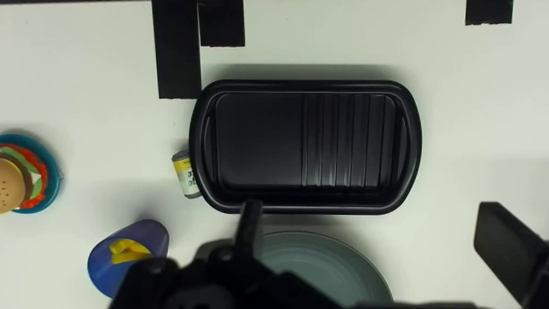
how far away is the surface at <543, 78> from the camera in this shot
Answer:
Somewhere near 43.4 centimetres.
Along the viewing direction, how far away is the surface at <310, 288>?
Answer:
9.3 centimetres.
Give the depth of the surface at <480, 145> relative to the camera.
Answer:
I'd say 45.6 centimetres.
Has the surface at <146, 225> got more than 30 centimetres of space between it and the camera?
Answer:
Yes
